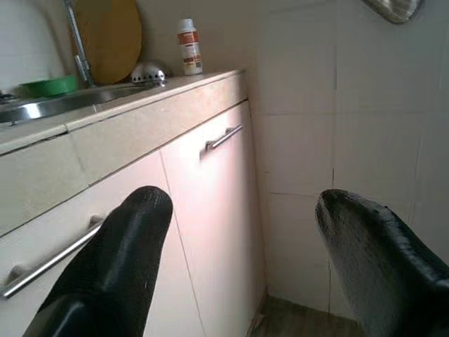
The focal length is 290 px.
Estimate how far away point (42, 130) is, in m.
0.289
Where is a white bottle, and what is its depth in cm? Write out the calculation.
Position in the image: (187, 35)
Edges: (180, 48), (199, 45)
Size in pixels = √((199 - 180)² + (48 - 45)²) = 19 px
Physical size ≈ 4.8 cm
Depth = focal length · physical size / size in pixels = 290 · 4.8 / 19 = 73.3 cm
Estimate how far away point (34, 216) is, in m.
0.288
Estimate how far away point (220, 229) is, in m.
0.654
